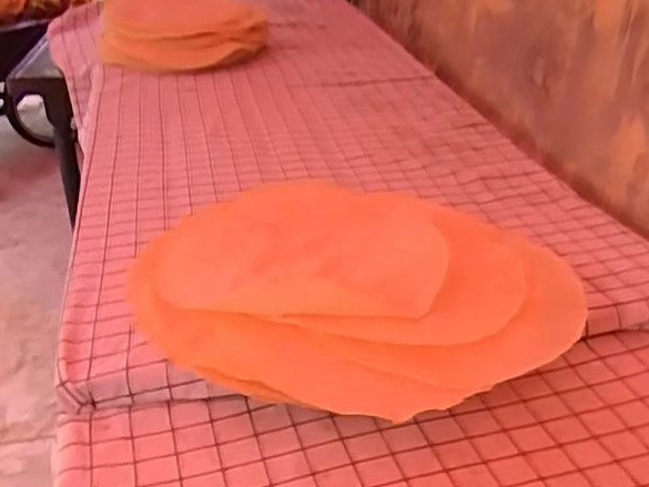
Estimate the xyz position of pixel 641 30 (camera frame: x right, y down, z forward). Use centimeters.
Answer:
(48.2, -32.3, 103.3)

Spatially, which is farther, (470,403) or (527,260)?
(527,260)

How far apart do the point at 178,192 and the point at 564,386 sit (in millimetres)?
649

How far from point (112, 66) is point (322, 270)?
102.6cm

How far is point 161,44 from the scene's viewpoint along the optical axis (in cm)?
136.6

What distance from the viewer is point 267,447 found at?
687mm

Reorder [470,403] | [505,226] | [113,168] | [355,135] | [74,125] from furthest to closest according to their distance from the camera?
[74,125] > [355,135] > [113,168] > [505,226] > [470,403]

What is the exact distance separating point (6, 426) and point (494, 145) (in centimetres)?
134.0

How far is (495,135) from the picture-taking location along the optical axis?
1.316m

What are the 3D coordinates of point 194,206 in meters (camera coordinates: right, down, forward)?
(-0.201, -0.057, 1.048)

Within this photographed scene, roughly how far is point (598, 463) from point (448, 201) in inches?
21.09

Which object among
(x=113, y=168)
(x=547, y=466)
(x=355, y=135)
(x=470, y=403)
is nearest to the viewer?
(x=547, y=466)

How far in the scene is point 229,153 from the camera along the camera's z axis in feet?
4.058

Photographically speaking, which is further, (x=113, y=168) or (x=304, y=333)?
(x=113, y=168)

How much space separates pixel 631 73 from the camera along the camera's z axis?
3.464 ft

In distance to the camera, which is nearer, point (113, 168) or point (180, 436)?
point (180, 436)

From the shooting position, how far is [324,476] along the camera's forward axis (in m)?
0.654

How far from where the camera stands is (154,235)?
971mm

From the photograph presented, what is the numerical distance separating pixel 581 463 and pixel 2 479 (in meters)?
1.360

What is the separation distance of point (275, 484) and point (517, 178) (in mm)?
715

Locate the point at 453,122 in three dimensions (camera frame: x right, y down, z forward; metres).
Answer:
(0.258, -0.243, 1.361)

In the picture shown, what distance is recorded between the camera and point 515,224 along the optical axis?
1.032 m

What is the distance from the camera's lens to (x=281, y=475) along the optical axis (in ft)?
2.161
